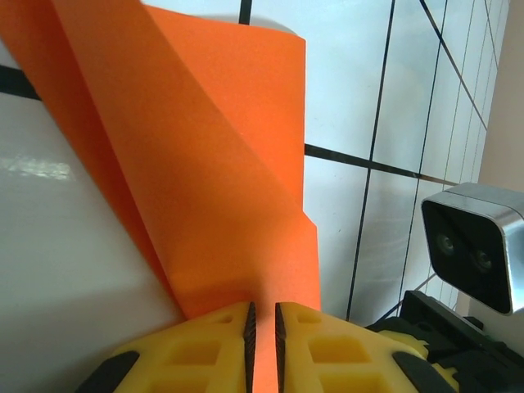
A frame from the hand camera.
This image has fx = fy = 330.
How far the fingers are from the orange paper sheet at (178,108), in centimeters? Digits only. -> 6.2
